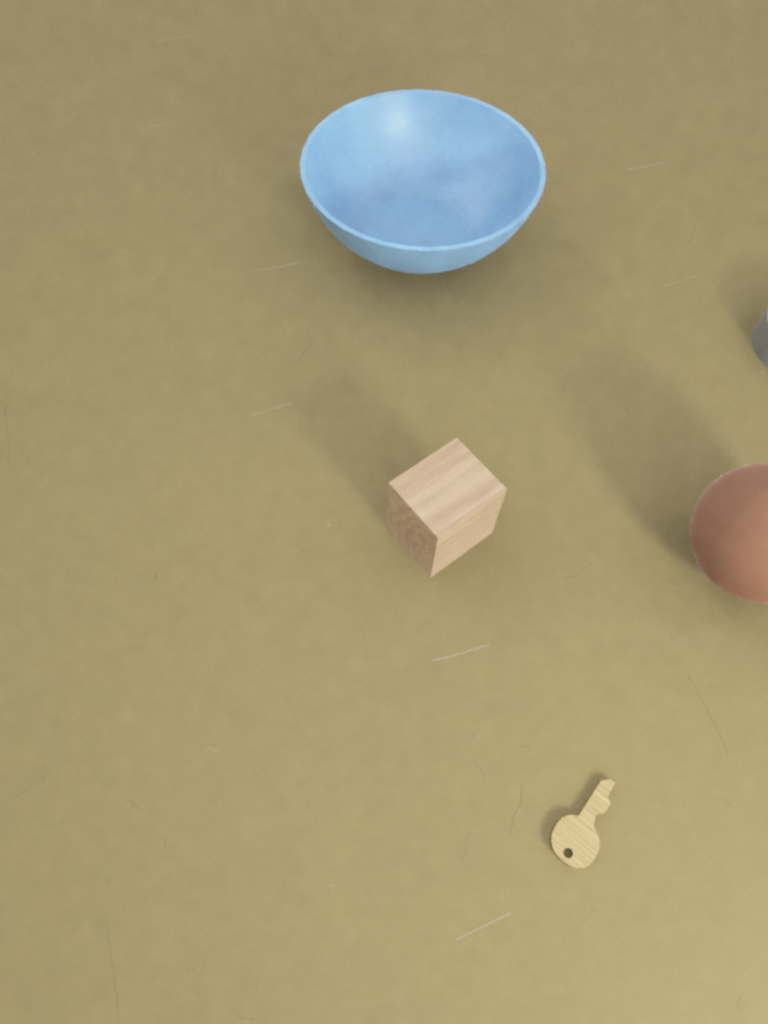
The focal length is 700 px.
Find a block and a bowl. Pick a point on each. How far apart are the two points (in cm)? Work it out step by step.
Block: at (443, 506), depth ≈ 32.1 cm
Bowl: at (422, 178), depth ≈ 48.4 cm
Difference across the image ≈ 22.7 cm
Depth difference = 48.4 - 32.1 = 16.3 cm
Straight-line distance = √(difference across the image² + depth difference²) = √(22.7² + 16.3²) = 27.9 cm
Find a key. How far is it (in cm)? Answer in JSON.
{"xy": [581, 829], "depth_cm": 29.8}
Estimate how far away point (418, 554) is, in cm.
34.9
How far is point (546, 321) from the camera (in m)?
0.436
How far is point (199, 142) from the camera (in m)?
0.511
